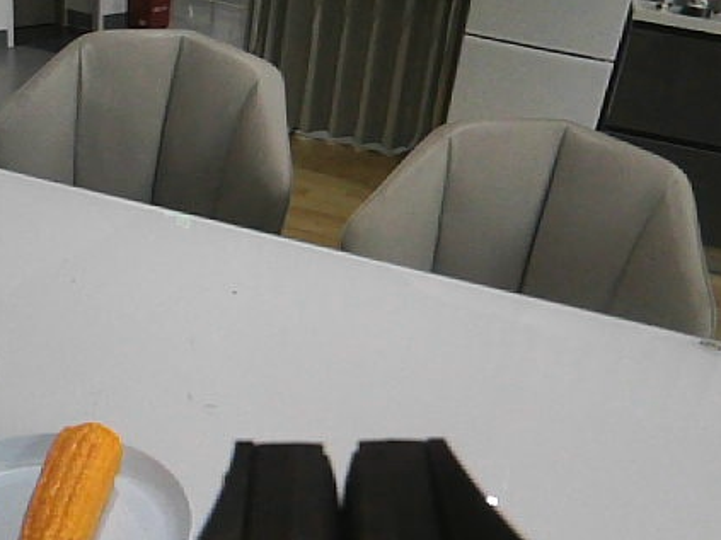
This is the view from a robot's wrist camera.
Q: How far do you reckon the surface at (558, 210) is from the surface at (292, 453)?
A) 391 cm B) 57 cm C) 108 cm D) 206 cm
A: C
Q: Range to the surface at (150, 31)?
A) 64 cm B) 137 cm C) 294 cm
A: B
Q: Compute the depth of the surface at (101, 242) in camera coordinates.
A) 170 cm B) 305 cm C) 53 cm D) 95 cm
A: D
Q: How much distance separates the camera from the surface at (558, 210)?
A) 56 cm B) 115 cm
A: B
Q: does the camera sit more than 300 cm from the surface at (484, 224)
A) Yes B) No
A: B
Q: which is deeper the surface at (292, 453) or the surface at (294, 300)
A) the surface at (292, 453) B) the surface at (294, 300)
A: B
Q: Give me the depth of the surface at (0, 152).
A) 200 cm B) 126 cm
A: B
